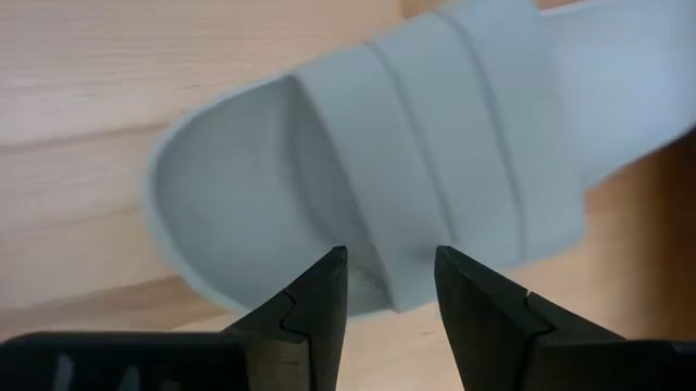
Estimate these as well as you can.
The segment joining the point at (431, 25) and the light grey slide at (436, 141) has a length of 3.4 centimeters.
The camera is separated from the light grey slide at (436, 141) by 10.8 centimeters.
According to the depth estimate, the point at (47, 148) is 11.9 centimeters from the camera.
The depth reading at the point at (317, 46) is 14.9 centimeters.
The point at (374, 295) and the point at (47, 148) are 12.5 centimeters apart.
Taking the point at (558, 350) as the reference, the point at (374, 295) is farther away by 8.5 centimeters.
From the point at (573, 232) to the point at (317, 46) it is 12.5 centimeters.
